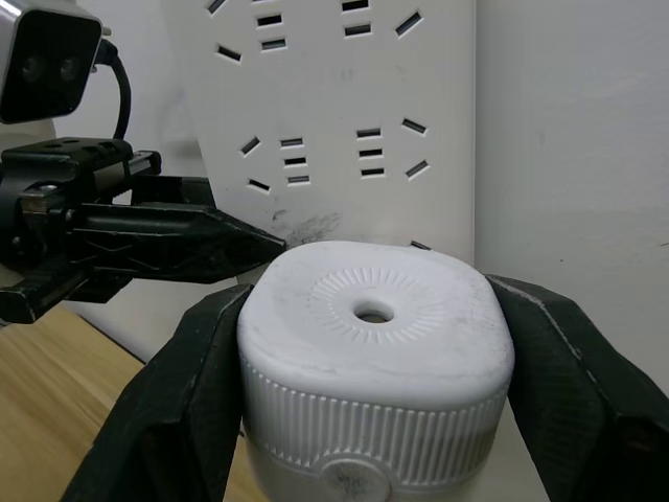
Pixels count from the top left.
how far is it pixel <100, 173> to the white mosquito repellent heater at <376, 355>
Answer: 0.117 m
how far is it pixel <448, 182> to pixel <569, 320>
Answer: 0.055 m
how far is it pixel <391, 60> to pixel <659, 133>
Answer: 0.075 m
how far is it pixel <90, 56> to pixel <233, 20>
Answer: 0.079 m
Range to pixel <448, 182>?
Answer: 0.116 m
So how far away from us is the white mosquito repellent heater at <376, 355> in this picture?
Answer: 0.072 m
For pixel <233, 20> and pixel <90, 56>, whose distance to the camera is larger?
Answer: Pixel <90, 56>
